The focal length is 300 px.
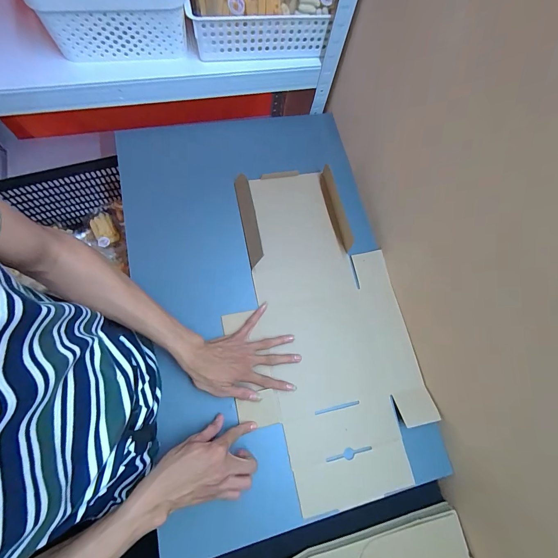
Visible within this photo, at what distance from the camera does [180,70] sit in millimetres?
603

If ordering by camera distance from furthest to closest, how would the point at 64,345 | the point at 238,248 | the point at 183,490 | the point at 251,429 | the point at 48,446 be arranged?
the point at 238,248
the point at 251,429
the point at 183,490
the point at 64,345
the point at 48,446

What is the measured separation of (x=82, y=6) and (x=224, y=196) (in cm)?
42.6

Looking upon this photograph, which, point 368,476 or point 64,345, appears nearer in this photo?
point 64,345

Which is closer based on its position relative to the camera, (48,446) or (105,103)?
(48,446)

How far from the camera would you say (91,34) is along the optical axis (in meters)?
0.529

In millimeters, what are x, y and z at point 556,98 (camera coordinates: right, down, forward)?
(506, -328, 550)

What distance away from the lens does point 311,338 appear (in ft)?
1.933

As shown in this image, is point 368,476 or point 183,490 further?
point 368,476

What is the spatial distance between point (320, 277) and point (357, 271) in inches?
3.20

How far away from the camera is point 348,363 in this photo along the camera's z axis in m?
0.575

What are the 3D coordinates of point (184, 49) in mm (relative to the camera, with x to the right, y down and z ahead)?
(-185, -452, 595)

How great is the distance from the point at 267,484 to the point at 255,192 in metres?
0.561

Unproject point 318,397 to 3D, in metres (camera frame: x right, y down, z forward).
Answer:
(0.073, 0.216, 0.552)

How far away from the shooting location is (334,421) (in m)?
0.540

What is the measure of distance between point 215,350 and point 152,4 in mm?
589

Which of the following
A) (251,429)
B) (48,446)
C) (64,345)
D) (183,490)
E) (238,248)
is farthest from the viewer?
(238,248)

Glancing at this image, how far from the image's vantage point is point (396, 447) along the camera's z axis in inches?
21.22

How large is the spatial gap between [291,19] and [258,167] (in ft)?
0.988

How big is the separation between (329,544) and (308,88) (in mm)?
919

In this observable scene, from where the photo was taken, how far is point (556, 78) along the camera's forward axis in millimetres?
525

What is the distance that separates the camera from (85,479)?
1.074ft

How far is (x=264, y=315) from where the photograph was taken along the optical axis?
0.607 metres
